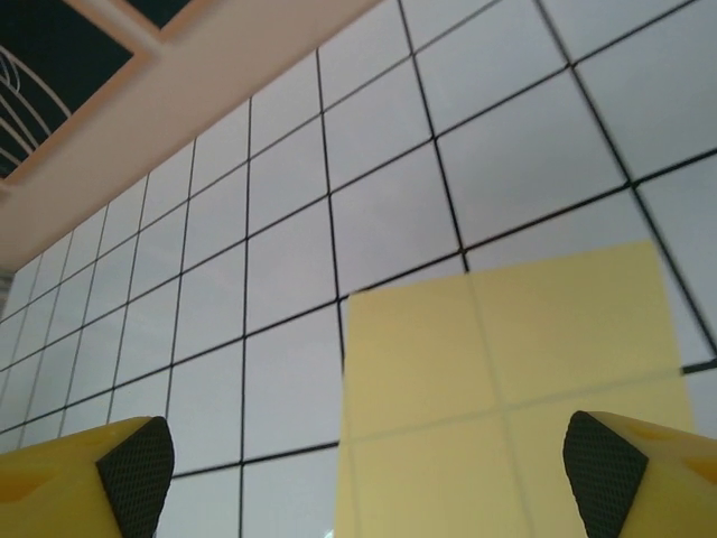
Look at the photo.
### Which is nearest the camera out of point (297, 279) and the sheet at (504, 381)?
The sheet at (504, 381), I think.

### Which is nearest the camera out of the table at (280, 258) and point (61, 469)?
Point (61, 469), I think.

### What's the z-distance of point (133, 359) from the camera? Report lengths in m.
Around 0.463 m.

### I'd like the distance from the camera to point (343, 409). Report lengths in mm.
It's about 294 mm away.

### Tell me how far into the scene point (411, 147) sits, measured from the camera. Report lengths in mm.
Roughly 342 mm from the viewpoint.

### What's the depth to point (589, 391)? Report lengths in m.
Close to 0.217 m.

